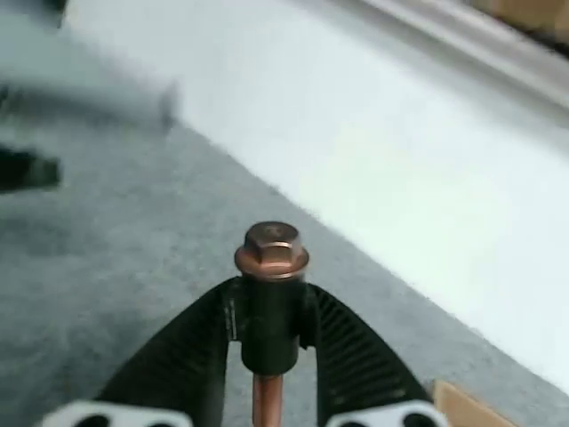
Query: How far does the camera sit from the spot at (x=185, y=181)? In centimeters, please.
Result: 43.4
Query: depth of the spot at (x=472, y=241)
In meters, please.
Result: 0.431
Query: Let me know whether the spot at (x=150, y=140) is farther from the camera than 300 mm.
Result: yep
